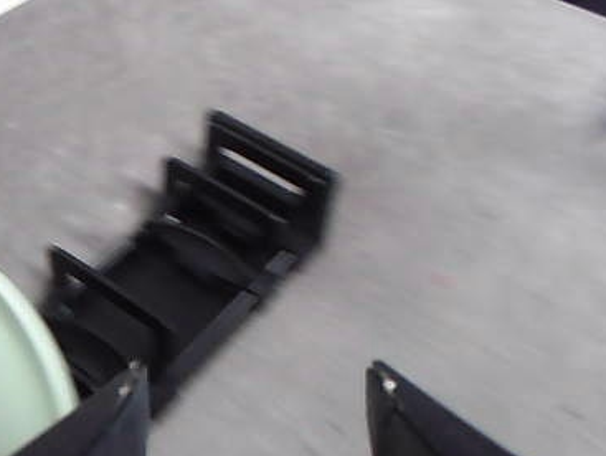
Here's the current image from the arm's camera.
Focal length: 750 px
<question>From the camera, how far is the rack near [212, 253] (cm)?</question>
<answer>55.5</answer>
<question>From the camera, how far is the spot at [517, 42] (cm)?</question>
<answer>82.8</answer>
<question>From the camera, how far is the spot at [42, 369] (cm)?</question>
<answer>35.6</answer>
<question>From the camera, how far is the spot at [9, 157] (cm)?</question>
<answer>63.0</answer>
<question>From the camera, how far is the spot at [587, 240] (cm)?</question>
<answer>64.0</answer>
<question>From the camera, how far is the spot at [585, 114] (cm)?</question>
<answer>75.4</answer>
<question>what is distance of the spot at [517, 354] to the camera
Answer in cm.</question>
<answer>55.4</answer>
